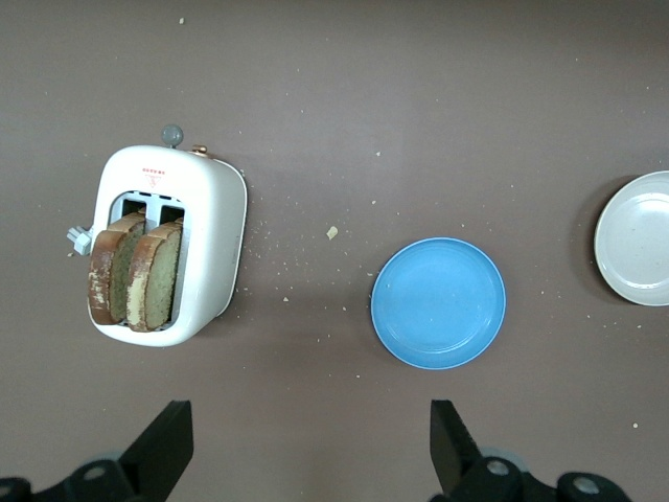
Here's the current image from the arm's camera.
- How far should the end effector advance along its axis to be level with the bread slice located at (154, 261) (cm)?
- Approximately 22.5 cm.
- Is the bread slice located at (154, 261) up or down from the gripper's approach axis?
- Up.
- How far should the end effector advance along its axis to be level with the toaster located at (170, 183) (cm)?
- Approximately 27.4 cm.
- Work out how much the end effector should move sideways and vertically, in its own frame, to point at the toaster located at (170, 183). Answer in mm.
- Left 167 mm, up 115 mm.
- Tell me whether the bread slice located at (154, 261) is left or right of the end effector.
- Left.
